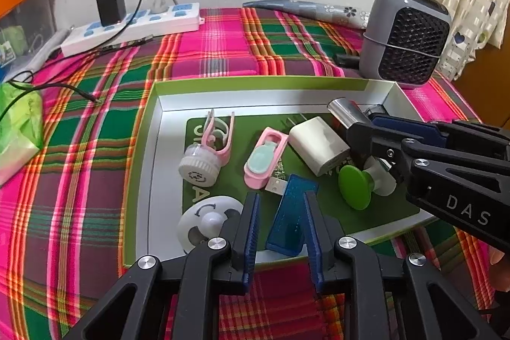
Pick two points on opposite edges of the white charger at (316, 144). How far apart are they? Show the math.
Real size ≈ 3.3 cm
Endpoints: (301, 158), (333, 131)
Size in the image = √((333 - 301)² + (158 - 131)²) = 42 px
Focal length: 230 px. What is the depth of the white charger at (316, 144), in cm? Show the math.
Distance = focal length × real size / size in the image = 230 × 3.3 / 42 = 18.1 cm
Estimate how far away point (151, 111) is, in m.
0.166
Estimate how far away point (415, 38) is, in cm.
21.8
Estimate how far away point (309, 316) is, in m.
0.111
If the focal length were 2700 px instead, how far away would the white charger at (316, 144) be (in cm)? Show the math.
Distance = focal length × real size / size in the image = 2700 × 3.3 / 42 = 212.1 cm
